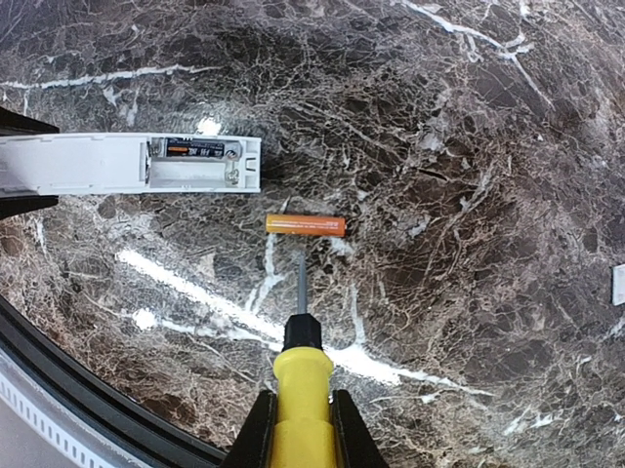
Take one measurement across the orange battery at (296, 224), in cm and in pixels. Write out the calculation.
Actual size ≈ 4.3 cm
Opposite edges: (265, 223), (344, 227)
Size in the image = sqrt((344 - 265)^2 + (227 - 223)^2) = 79 px
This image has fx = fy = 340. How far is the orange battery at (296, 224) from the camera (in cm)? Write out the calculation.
Distance from the camera = focal length * actual size / size in the image = 340 * 4.3 / 79 = 18.5 cm
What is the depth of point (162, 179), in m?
0.153
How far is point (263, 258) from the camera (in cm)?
19.2
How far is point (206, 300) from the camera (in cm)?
19.7
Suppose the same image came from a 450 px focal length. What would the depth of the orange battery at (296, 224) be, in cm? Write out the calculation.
Distance from the camera = focal length * actual size / size in the image = 450 * 4.3 / 79 = 24.5 cm
